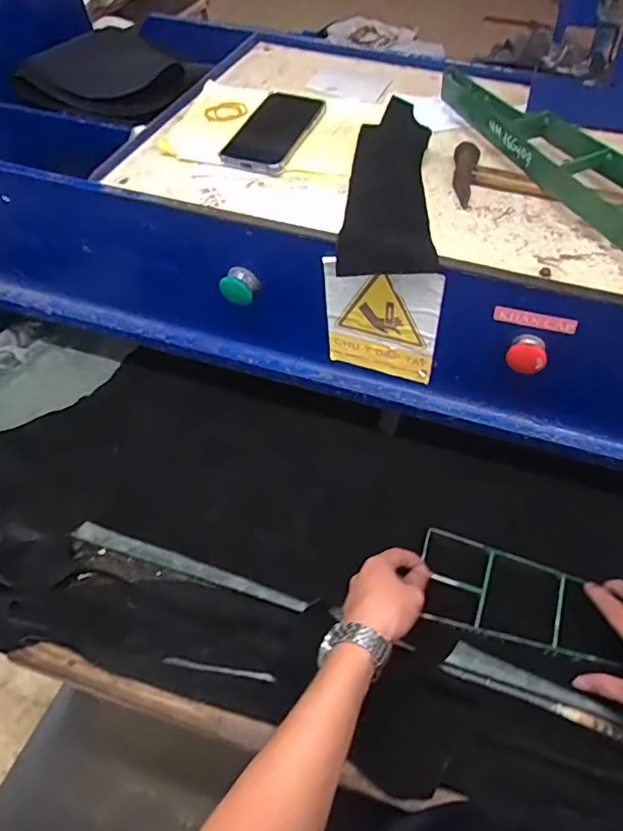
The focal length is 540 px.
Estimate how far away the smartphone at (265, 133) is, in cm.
65.0
